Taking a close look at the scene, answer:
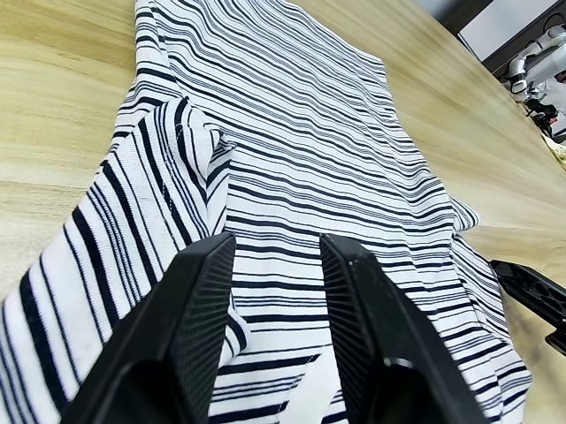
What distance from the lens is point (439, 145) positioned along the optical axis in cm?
40.2

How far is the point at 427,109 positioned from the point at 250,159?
395mm

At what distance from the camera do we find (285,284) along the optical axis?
15.8cm

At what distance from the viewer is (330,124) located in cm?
26.7

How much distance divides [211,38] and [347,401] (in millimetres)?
262

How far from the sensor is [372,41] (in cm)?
43.5

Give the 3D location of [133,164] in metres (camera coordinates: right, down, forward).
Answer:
(-0.075, -0.031, 0.132)

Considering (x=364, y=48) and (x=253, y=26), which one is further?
(x=364, y=48)

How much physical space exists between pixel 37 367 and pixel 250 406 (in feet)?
0.266

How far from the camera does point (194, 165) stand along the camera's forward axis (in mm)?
147

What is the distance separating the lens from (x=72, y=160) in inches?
4.87

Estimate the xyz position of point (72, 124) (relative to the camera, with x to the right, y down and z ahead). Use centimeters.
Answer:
(-10.5, -5.1, 13.2)

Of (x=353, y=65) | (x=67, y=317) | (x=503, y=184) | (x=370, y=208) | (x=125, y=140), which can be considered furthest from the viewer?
(x=503, y=184)

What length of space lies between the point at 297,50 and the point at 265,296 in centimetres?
27.1

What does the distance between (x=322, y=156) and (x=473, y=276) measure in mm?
199

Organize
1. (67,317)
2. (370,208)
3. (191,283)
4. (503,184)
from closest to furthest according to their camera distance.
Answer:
1. (191,283)
2. (67,317)
3. (370,208)
4. (503,184)

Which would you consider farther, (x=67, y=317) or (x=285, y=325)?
(x=285, y=325)

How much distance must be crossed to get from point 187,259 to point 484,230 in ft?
1.312

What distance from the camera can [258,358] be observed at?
131 mm

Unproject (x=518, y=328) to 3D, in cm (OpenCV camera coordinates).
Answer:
(24.9, 10.8, 28.5)

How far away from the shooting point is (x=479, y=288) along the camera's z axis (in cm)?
27.1

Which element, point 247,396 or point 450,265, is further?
point 450,265

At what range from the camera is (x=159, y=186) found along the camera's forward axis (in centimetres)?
13.4
